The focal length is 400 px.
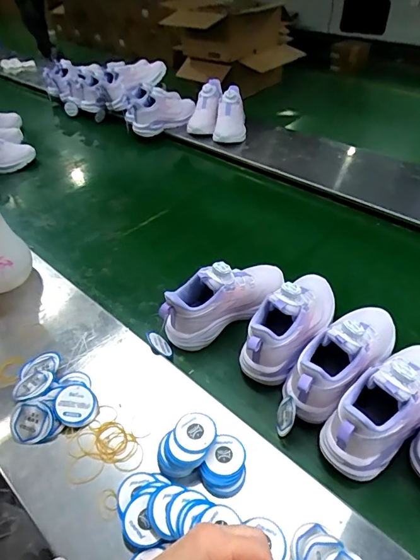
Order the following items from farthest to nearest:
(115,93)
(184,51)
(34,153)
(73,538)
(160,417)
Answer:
(184,51), (115,93), (34,153), (160,417), (73,538)

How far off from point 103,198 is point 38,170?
0.289 metres

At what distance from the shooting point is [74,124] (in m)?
1.263

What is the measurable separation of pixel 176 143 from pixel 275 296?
2.432 feet

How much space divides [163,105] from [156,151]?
0.125 meters

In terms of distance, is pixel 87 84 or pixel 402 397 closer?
pixel 402 397

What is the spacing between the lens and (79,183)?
3.429 feet

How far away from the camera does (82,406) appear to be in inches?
19.82

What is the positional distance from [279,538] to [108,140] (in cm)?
110.4

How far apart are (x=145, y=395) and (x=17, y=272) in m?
0.319

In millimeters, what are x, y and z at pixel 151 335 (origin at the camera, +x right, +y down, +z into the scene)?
(-89, 84, 608)

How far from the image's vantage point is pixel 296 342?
21.97 inches

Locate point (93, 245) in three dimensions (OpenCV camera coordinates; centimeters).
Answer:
(-24.3, -7.3, 83.2)

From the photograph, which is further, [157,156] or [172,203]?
[157,156]

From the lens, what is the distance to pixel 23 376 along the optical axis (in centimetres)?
54.0

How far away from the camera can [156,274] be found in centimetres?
74.6

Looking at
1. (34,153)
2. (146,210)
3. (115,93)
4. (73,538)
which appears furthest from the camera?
(115,93)

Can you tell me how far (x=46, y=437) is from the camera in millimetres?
481

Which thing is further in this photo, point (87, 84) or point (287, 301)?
point (87, 84)

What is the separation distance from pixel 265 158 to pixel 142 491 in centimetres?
83.0

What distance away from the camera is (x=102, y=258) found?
0.800 metres

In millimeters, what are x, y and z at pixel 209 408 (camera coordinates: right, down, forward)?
(-1, 168, 520)

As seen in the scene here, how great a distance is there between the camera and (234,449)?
1.499ft
